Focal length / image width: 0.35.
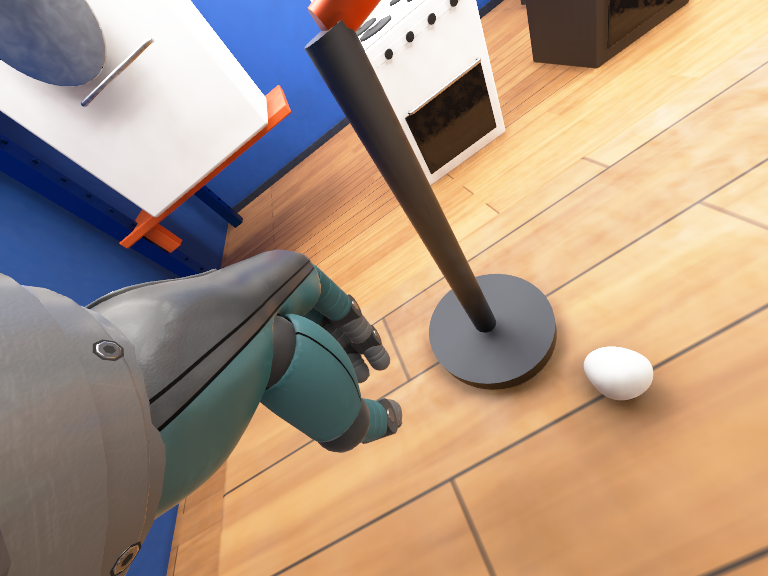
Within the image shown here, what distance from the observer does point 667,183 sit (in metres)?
0.30

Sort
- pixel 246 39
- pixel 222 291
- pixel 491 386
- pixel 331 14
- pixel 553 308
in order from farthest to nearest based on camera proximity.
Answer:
1. pixel 246 39
2. pixel 553 308
3. pixel 491 386
4. pixel 331 14
5. pixel 222 291

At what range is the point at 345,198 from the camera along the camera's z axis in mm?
2553

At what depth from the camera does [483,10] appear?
3.33 m

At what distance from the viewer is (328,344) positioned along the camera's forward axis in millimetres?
95

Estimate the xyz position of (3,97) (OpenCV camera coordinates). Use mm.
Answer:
(-1707, -855, 1308)

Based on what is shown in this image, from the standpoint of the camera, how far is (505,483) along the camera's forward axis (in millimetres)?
234

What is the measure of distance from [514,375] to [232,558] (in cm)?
35.5

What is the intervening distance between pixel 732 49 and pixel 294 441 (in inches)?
96.34

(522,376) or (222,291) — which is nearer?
(222,291)

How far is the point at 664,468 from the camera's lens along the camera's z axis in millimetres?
196

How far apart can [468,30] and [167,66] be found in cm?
150.5

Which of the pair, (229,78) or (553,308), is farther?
(229,78)

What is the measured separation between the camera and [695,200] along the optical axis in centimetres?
28.1

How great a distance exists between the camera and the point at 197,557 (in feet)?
4.31

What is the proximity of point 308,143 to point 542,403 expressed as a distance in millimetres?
4064

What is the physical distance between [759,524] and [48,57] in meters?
2.22

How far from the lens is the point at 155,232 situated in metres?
2.08

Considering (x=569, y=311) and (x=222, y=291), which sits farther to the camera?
(x=569, y=311)

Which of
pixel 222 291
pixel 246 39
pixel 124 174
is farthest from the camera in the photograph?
pixel 246 39

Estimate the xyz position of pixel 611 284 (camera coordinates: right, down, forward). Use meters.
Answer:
(0.216, -0.003, 0.277)

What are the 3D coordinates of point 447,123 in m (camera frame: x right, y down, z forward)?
(0.383, -0.992, 1.757)

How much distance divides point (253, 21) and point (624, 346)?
4.00 m
